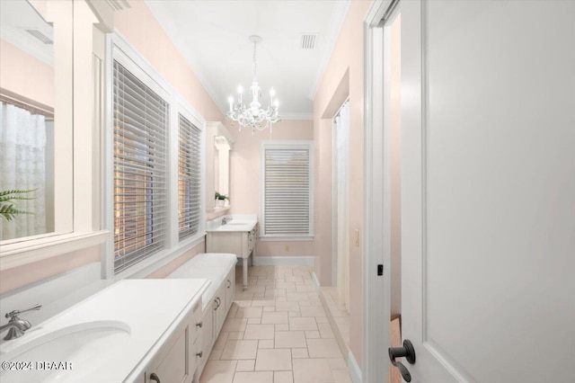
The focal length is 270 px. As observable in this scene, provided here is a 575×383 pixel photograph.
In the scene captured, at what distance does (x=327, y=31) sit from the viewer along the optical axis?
260 centimetres

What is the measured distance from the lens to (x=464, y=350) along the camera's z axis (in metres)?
0.63

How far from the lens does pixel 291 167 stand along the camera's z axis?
519cm

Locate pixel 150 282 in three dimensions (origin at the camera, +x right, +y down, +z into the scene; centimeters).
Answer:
(-80, 53, 155)

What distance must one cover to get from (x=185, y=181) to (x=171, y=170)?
0.60 m

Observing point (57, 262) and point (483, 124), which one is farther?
point (57, 262)

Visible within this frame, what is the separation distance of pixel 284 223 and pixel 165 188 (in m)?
2.98

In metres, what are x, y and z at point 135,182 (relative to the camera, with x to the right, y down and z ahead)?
(-1.16, -0.06, 2.04)

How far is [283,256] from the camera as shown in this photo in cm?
516

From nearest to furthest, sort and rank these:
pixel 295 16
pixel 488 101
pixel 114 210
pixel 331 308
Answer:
pixel 488 101, pixel 114 210, pixel 295 16, pixel 331 308

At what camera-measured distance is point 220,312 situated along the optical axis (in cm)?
255

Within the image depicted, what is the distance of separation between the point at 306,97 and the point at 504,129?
4.06 m

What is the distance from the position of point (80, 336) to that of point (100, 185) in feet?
2.61

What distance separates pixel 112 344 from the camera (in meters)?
1.04

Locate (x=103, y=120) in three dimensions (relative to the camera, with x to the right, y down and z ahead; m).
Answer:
(-1.02, -0.40, 1.48)

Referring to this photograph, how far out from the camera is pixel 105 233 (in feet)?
4.69

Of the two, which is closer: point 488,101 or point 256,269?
point 488,101

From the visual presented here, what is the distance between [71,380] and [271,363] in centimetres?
165

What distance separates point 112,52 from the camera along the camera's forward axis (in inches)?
65.5

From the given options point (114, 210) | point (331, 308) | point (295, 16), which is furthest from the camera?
point (331, 308)

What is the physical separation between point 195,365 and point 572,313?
173 centimetres

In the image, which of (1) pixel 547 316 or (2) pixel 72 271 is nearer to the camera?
(1) pixel 547 316

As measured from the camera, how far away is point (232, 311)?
314 cm
